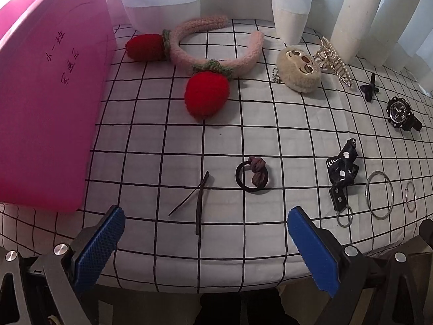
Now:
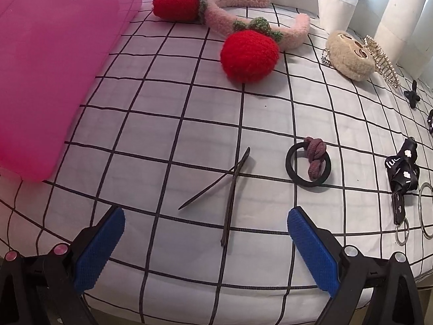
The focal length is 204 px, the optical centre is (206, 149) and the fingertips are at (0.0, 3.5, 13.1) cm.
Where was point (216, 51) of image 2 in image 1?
[182, 90]
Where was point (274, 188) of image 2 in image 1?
[229, 194]
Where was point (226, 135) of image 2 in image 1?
[193, 162]
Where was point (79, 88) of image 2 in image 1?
[86, 140]
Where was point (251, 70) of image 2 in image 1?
[207, 111]
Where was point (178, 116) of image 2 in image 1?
[160, 152]
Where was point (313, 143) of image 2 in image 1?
[254, 161]
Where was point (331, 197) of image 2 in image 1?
[272, 196]
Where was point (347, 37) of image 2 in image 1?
[295, 53]
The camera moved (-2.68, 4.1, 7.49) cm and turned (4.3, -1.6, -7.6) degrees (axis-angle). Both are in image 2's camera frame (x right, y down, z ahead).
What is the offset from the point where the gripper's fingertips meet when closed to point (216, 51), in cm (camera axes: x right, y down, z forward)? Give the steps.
In image 1: (182, 90)
Lens distortion: too large to triangulate
Depth by eye ≈ 20.3 cm
Right of the camera ≈ 1.1 cm
Down from the camera ≈ -10.7 cm
From the fingertips = (right, down, depth) - fingertips = (1.1, -10.7, 20.3) - (0.0, 3.5, 13.1) = (1.1, -14.2, 7.2) cm
If I closed now, would that point be between the fingertips? no
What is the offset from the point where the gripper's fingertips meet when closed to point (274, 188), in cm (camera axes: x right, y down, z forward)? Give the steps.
In image 1: (229, 194)
Lens distortion: too large to triangulate
Depth by eye ≈ 13.9 cm
Right of the camera ≈ 4.9 cm
Down from the camera ≈ 2.8 cm
From the fingertips = (right, down, depth) - fingertips = (4.9, 2.8, 13.9) - (0.0, 3.5, 13.1) = (4.9, -0.7, 0.8) cm
If I closed now, would that point be between the fingertips? maybe
